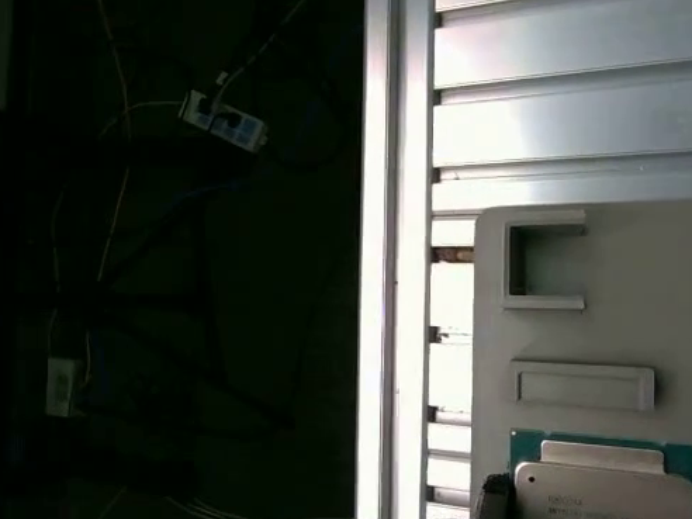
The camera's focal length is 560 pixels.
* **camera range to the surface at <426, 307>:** 25.6 cm
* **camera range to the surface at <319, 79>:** 114.9 cm
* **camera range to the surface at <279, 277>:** 116.4 cm
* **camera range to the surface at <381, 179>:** 25.7 cm
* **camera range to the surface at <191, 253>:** 124.7 cm
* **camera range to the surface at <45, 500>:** 137.6 cm
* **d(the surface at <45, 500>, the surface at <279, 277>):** 88.3 cm
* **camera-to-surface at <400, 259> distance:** 26.1 cm
